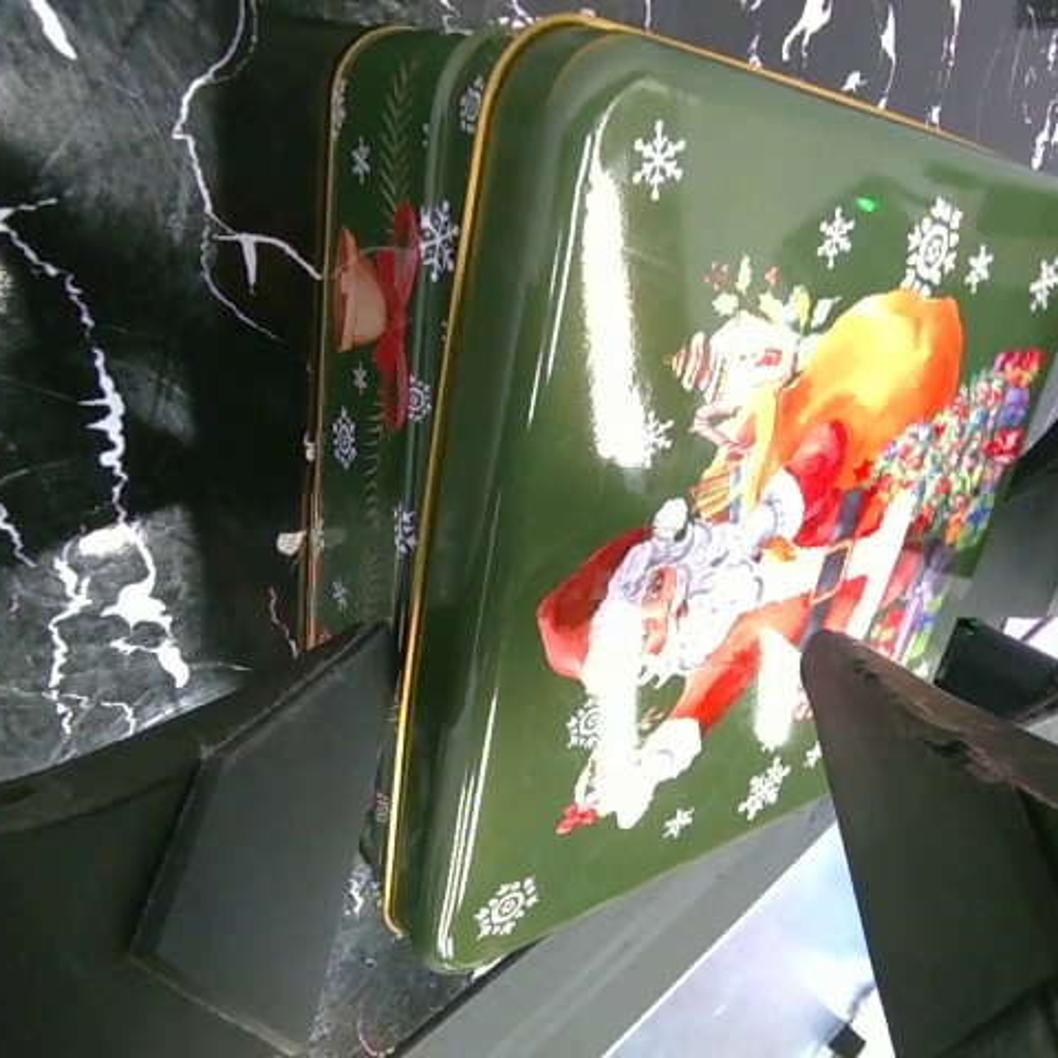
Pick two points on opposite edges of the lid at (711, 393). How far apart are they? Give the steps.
Physical size ≈ 15.8 cm
Endpoints: (519, 944), (817, 93)
Size in the image = √((817 - 519)² + (944 - 93)²) = 902 px
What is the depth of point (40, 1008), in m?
0.063
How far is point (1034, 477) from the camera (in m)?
0.261
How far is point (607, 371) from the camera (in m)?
0.118
